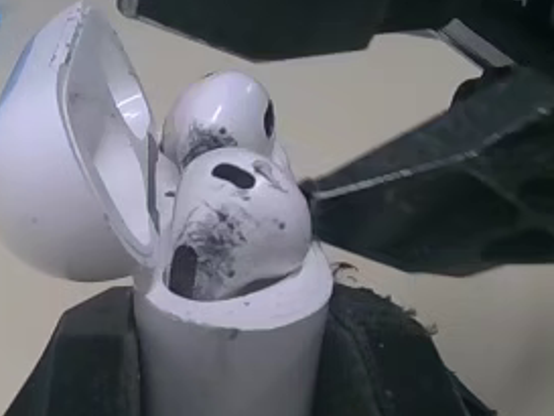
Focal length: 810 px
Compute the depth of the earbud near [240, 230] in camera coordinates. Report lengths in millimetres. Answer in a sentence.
The camera is separated from the earbud near [240, 230] by 77 mm.
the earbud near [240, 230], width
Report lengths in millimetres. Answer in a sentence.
Measured across, the earbud near [240, 230] comes to 13 mm.
